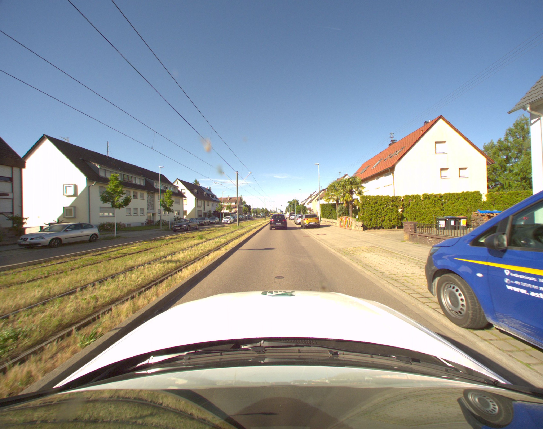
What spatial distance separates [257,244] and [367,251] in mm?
5135

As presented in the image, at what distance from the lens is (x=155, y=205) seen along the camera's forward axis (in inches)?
1475

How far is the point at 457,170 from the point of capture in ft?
66.2

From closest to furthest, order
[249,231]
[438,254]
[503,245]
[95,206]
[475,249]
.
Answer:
[503,245], [475,249], [438,254], [249,231], [95,206]

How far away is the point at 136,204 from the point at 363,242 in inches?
1377

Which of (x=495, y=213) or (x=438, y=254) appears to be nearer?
(x=495, y=213)

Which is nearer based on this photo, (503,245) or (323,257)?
(503,245)

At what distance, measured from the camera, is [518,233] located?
2095 millimetres

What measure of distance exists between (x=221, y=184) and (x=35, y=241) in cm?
1726

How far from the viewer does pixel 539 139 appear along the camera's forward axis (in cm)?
931

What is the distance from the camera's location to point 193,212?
54212mm

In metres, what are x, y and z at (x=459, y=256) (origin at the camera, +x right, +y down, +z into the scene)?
(2.38, 0.55, 2.63)

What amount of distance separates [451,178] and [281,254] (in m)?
21.9

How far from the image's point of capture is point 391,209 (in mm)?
15166

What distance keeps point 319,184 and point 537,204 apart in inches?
1110

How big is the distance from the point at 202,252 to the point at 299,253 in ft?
13.2

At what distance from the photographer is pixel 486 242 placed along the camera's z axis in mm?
2113

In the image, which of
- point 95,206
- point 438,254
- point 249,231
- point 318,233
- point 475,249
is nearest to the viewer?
point 475,249

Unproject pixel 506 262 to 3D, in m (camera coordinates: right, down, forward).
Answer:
(2.37, 0.49, 2.09)

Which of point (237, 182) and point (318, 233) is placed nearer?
point (318, 233)

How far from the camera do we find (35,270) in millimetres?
5965

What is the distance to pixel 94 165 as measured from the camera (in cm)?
2620

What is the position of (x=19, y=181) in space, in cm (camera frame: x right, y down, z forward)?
(-2257, -274, 1795)
